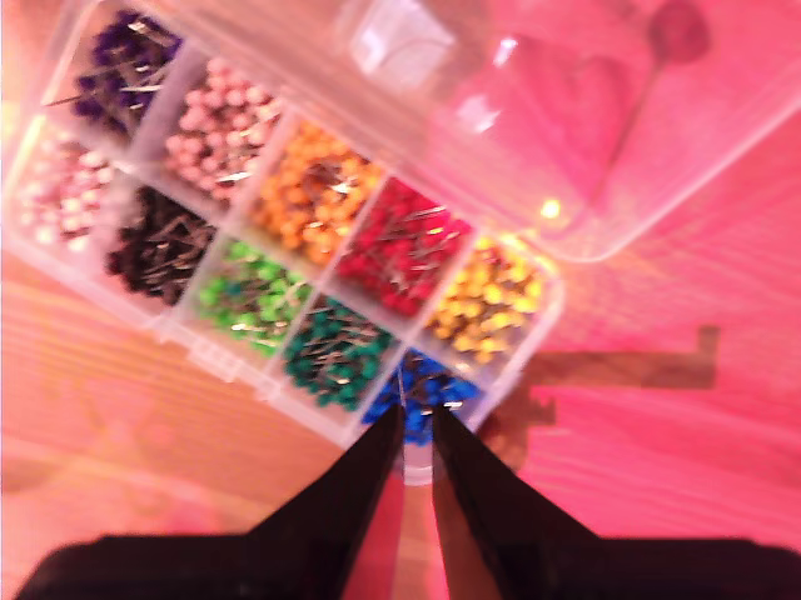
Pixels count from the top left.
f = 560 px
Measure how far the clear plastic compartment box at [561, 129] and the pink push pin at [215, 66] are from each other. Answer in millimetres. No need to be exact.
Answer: They're about 82 mm apart.
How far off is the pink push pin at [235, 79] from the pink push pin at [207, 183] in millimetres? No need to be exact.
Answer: Roughly 25 mm.
